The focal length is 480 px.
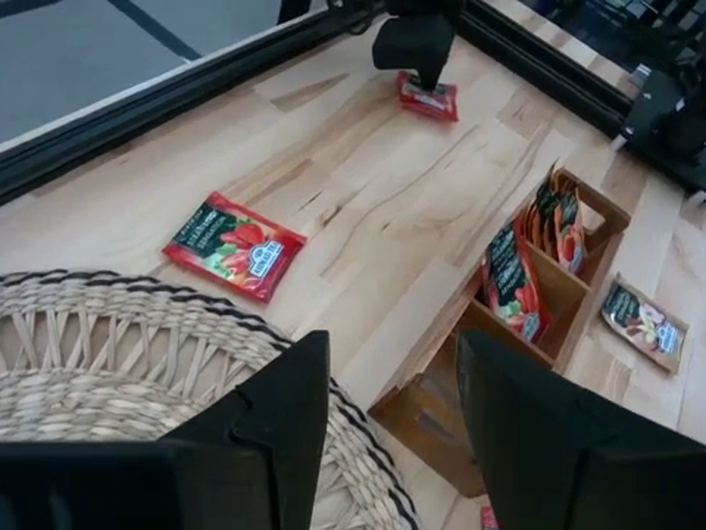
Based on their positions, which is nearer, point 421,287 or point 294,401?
point 294,401

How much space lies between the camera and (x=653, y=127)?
54.6 centimetres

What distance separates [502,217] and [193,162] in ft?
0.86

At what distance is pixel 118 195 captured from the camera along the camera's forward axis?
1.051 feet

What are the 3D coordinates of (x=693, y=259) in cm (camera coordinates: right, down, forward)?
(34.0, -0.5, 47.2)

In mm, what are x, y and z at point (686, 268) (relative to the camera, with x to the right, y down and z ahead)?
(325, 3, 460)

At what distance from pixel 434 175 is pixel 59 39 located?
174.9 centimetres

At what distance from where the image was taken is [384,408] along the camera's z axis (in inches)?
10.68

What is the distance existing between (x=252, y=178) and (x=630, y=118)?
44.9cm

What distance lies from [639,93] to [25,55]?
176.1 centimetres

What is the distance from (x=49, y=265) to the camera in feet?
0.92

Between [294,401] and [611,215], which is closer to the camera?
[294,401]

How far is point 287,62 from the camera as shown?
18.03 inches

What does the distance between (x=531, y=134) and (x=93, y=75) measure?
1.56 meters

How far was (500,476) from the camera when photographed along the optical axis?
0.270 feet

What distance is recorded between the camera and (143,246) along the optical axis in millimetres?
305

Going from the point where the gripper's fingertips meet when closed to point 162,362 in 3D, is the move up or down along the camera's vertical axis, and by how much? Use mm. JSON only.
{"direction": "down", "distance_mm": 34}

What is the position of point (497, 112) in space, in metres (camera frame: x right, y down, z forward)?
(0.157, -0.165, 0.516)

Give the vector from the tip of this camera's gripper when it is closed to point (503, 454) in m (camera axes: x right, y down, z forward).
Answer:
(0.016, 0.012, -0.029)

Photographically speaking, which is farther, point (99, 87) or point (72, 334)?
point (99, 87)

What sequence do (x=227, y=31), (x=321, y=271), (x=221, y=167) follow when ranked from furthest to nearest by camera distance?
(x=227, y=31) > (x=221, y=167) > (x=321, y=271)

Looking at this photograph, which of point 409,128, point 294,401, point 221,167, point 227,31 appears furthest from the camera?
point 227,31

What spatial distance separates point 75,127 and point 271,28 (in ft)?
0.73

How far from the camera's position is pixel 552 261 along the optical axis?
0.34 meters

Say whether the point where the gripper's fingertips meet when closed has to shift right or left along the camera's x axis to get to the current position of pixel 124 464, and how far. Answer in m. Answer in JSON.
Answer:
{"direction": "left", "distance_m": 0.027}

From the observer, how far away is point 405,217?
38.8 centimetres

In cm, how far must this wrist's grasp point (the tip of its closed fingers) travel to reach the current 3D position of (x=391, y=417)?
17.6
